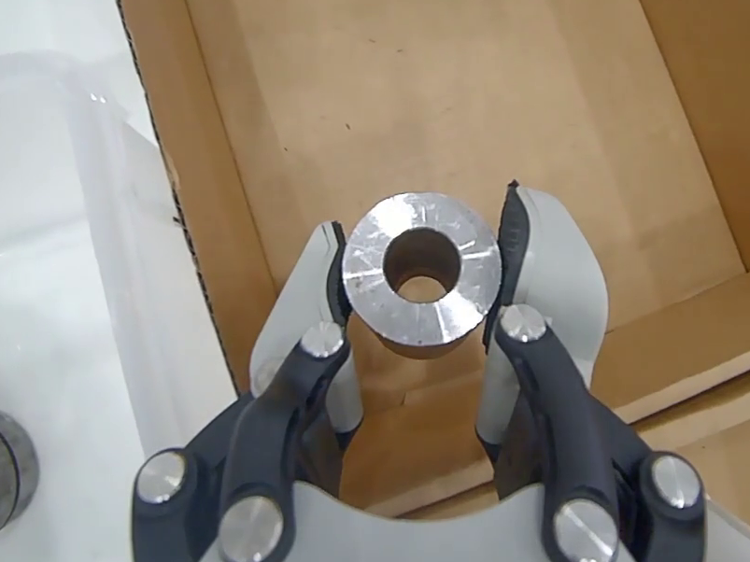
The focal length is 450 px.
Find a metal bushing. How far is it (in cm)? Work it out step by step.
Pixel: (418, 220)
Edges: (369, 212), (476, 327)
Size in the image = √((476 − 369)² + (327 − 212)²) = 157 px
Physical size ≈ 3.8 cm
Distance = focal length × physical size ÷ size in the image = 450 × 3.8 ÷ 157 = 10.9 cm
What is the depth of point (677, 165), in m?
0.201
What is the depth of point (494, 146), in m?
0.197
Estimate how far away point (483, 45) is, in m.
0.201
